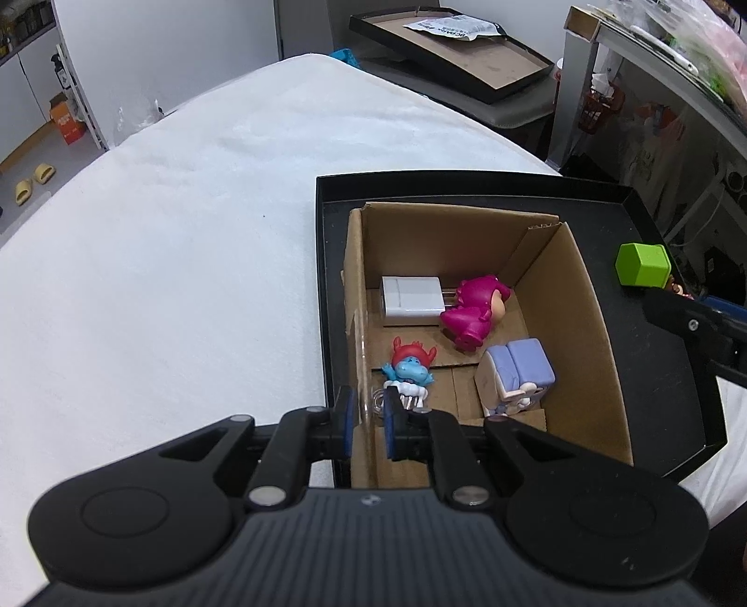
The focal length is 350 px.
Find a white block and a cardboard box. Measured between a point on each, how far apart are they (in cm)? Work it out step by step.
White block: at (411, 299), depth ≈ 25.9 cm
Cardboard box: at (579, 299), depth ≈ 20.7 cm
Difference across the image ≈ 11.2 cm
Depth difference = 25.9 - 20.7 = 5.2 cm
Straight-line distance = sqrt(difference across the image^2 + depth difference^2) = sqrt(11.2^2 + 5.2^2) = 12.3 cm
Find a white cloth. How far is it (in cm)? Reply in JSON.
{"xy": [187, 234], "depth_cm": 32.8}
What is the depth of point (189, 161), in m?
0.389
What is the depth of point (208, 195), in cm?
35.6
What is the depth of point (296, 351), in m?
0.273
